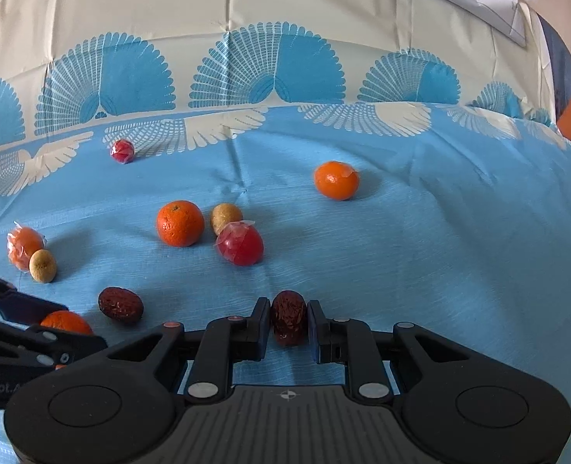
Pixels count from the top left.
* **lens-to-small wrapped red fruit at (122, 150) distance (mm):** 306
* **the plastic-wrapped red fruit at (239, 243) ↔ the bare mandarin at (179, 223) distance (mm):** 51
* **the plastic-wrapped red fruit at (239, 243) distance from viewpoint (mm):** 188
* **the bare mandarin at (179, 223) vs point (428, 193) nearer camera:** bare mandarin at (179, 223)
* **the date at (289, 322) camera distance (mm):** 127
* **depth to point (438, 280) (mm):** 181
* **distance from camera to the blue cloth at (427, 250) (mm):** 202
